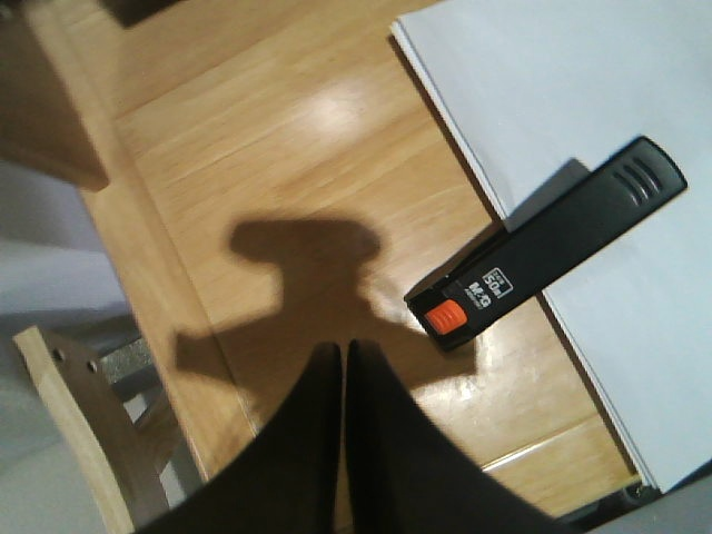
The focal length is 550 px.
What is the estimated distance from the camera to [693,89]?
0.322 meters

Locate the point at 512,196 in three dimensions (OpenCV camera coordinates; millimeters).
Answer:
(101, -27, 322)

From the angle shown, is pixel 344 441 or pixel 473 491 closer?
pixel 473 491

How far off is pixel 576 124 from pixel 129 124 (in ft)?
0.922

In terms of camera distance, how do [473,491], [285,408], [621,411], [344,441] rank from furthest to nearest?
[621,411], [344,441], [285,408], [473,491]

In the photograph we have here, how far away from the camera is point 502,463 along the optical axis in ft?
1.036

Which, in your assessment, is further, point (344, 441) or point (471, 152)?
point (471, 152)

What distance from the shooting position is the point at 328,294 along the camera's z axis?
13.21 inches

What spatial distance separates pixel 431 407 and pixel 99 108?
284 millimetres

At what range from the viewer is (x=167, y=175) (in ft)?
1.165

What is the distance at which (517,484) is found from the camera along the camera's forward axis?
0.314 meters

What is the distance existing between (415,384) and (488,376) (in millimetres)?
43

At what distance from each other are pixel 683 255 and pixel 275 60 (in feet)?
0.896

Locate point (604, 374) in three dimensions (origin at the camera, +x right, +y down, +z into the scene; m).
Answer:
(0.149, 0.074, 0.310)

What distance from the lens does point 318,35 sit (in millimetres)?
356

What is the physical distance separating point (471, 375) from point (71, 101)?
0.313 meters

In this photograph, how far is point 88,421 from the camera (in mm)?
438

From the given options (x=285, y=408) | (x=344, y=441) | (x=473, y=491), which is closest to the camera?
(x=473, y=491)

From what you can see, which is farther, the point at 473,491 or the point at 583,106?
the point at 583,106

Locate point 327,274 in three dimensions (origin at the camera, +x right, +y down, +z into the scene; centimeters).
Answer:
(-0.7, 2.0, 33.7)

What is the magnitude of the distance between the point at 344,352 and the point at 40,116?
0.786 ft

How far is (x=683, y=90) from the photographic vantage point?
1.058 feet

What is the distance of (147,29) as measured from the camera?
0.362 m
